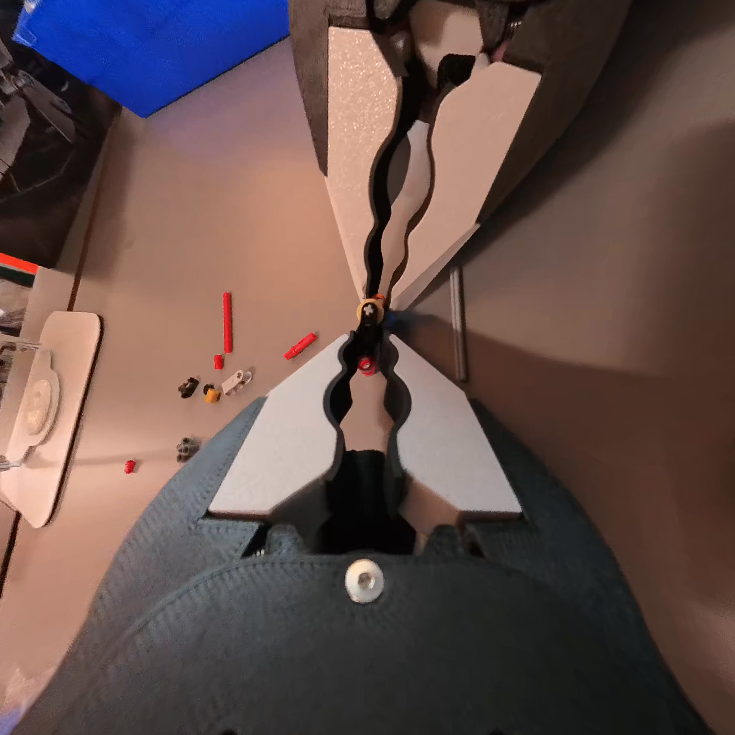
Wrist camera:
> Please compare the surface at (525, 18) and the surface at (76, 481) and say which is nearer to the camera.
the surface at (525, 18)
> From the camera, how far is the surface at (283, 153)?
23.1 centimetres
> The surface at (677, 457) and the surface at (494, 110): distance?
12.5 centimetres
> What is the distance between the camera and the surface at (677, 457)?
10.2 centimetres
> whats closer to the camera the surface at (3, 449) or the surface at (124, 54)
the surface at (124, 54)
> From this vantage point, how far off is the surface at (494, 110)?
9.2 centimetres
